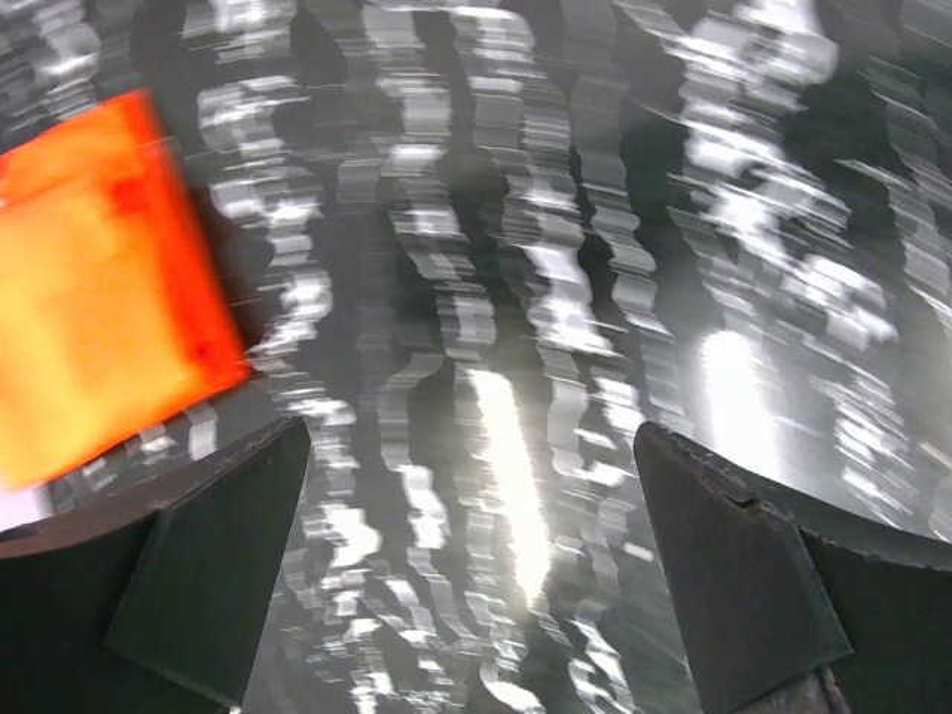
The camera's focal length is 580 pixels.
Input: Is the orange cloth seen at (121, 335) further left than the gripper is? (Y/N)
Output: Y
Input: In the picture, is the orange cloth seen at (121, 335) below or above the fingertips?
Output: above
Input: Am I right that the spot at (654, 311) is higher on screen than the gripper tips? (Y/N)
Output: Y
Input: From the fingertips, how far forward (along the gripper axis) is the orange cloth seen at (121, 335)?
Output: 142 millimeters
